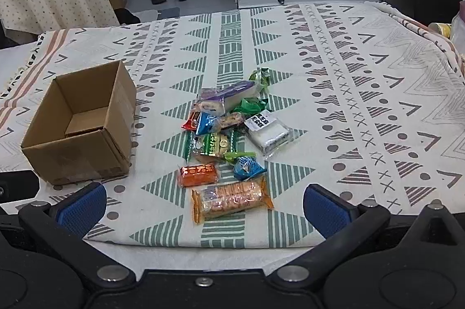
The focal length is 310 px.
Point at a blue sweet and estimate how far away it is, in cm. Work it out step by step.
Pixel: (249, 167)
Edge pixels: (233, 172), (258, 163)
Apparent size = sqrt((258 - 233)**2 + (172 - 163)**2) = 27 px
Real size ~ 3.8 cm
Distance = focal length * real size / apparent size = 310 * 3.8 / 27 = 43.6 cm
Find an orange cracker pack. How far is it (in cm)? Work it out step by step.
Pixel: (231, 199)
Edge pixels: (192, 207), (267, 191)
Apparent size = sqrt((267 - 192)**2 + (207 - 191)**2) = 77 px
Real size ~ 10.4 cm
Distance = focal length * real size / apparent size = 310 * 10.4 / 77 = 41.9 cm
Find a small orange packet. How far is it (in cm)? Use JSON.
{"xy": [198, 174], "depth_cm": 42.6}
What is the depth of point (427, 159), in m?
0.359
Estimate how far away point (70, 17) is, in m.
1.083
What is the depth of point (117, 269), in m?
0.057
